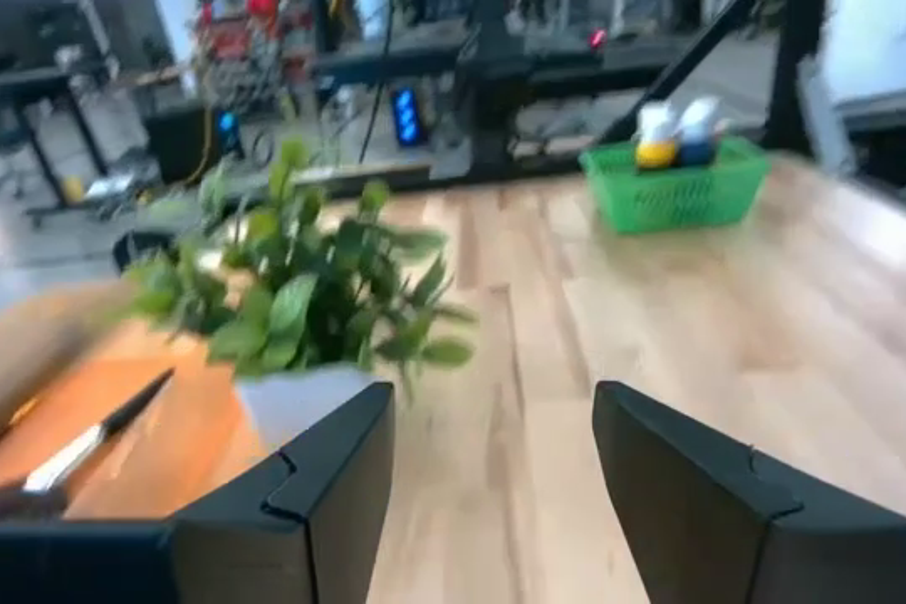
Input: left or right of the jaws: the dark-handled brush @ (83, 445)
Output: left
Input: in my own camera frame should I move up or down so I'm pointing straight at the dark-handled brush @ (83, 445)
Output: down
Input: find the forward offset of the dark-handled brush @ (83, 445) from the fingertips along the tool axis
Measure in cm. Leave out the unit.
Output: 18.3
